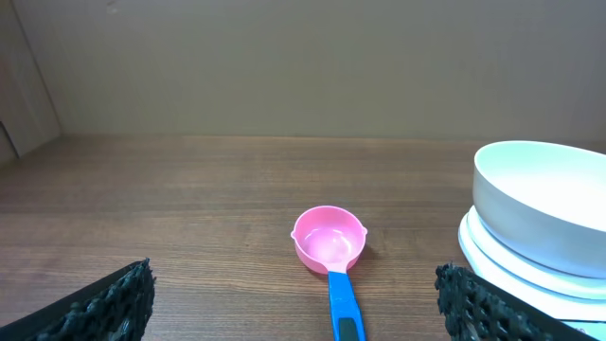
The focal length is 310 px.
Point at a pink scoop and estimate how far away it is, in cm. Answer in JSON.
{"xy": [329, 232], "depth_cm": 35.3}
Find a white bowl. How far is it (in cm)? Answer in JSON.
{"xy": [540, 179], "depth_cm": 34.3}
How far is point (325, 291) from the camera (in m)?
0.30
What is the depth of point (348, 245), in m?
0.34
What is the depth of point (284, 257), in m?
0.34
